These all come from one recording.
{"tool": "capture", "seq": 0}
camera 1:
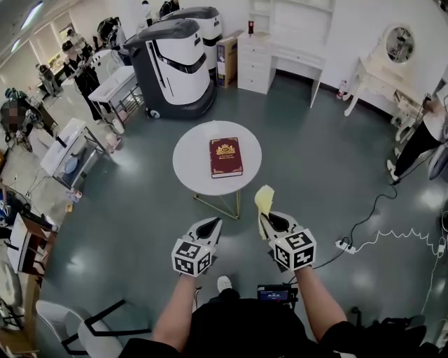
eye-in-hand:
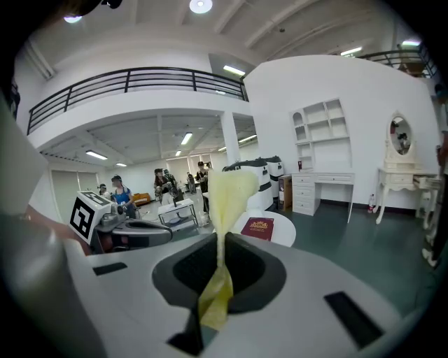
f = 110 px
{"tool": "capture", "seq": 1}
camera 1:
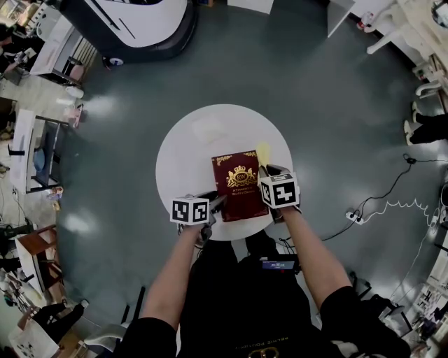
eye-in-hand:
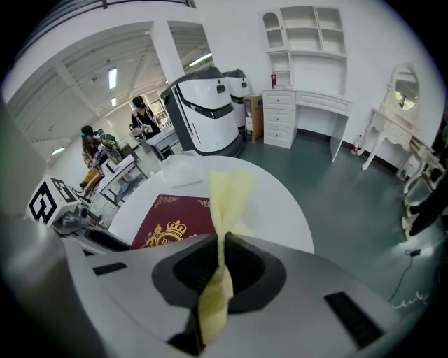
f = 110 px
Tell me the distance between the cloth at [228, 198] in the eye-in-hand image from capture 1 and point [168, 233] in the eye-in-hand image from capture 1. about 0.10 m
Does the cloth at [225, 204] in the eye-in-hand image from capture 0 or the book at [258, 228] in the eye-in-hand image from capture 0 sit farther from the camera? the book
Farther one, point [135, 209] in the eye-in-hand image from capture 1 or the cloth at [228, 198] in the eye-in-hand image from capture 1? point [135, 209] in the eye-in-hand image from capture 1
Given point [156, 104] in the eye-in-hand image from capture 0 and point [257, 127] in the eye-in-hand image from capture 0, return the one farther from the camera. point [257, 127] in the eye-in-hand image from capture 0
